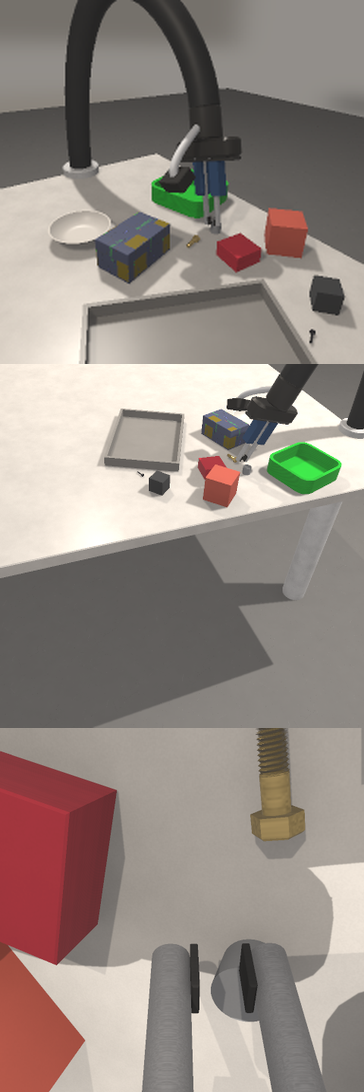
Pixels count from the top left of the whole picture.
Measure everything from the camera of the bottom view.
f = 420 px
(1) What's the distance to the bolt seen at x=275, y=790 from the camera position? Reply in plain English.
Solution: The camera depth at the bolt seen at x=275, y=790 is 10.7 centimetres.
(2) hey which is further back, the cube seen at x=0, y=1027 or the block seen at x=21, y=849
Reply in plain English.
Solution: Depth comparison of the cube seen at x=0, y=1027 and the block seen at x=21, y=849: the farther is the cube.
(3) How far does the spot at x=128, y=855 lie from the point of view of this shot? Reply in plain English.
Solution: From the viewpoint of this photo, the spot at x=128, y=855 is 14.0 centimetres away.
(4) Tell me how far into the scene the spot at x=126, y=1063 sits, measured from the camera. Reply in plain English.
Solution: The spot at x=126, y=1063 appears at a camera distance of 19.0 centimetres.
